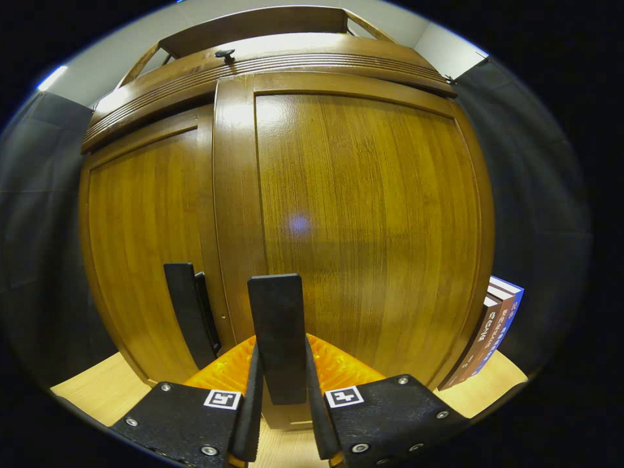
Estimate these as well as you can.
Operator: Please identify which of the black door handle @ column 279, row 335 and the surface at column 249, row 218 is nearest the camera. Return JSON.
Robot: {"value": "black door handle @ column 279, row 335"}
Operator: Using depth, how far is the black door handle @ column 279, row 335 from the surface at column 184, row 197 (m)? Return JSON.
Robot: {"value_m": 0.180}
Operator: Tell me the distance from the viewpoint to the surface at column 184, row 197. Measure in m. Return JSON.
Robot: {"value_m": 0.188}
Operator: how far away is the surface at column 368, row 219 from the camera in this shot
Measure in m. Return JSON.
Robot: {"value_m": 0.192}
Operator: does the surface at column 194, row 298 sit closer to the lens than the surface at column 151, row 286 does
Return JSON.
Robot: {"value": true}
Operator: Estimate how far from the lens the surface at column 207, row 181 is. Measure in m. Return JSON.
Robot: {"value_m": 0.181}
